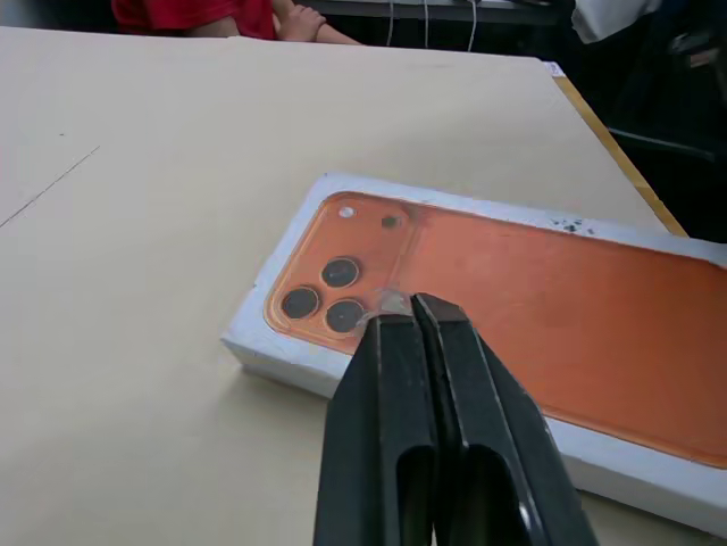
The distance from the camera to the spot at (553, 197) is 271mm.
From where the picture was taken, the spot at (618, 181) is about 287mm away.
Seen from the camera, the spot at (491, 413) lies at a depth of 62mm.
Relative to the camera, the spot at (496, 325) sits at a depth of 148mm.
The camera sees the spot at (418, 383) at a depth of 65mm.
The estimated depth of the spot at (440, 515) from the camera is 64mm.
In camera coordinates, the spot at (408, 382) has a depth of 65mm.
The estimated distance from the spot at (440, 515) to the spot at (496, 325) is 93mm.
